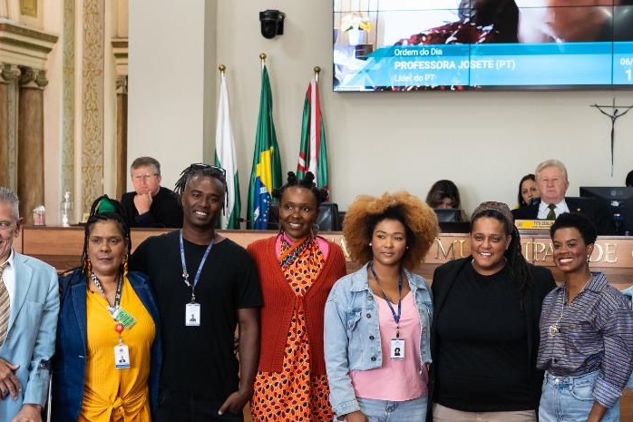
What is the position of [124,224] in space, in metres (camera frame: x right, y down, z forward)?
(-0.66, 0.05, 4.08)

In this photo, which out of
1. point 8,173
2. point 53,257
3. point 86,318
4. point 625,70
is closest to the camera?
point 86,318

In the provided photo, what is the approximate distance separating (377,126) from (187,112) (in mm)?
1553

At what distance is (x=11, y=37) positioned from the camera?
35.1ft

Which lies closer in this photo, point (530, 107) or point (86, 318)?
point (86, 318)

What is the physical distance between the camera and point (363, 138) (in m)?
9.32

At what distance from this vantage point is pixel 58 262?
21.9 feet

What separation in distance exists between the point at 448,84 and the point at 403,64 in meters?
0.40

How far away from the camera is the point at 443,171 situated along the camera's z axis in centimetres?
916

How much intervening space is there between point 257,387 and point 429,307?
68 centimetres

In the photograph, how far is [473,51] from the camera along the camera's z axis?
338 inches

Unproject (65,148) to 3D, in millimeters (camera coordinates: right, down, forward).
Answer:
(-2380, -593, 11375)

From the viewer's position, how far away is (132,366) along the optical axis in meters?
3.99

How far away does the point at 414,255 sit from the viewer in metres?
4.08

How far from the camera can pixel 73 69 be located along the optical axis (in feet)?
37.6

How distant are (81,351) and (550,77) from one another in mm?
5347

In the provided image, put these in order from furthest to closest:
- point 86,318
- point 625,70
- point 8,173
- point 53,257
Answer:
point 8,173, point 625,70, point 53,257, point 86,318

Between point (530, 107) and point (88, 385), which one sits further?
point (530, 107)

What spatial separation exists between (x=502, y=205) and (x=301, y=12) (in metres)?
5.71

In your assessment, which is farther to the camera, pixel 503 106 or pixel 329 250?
pixel 503 106

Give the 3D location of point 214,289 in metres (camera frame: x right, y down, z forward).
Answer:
(-0.35, 0.27, 4.05)

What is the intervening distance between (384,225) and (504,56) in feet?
16.0

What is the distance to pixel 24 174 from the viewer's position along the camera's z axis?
1119cm
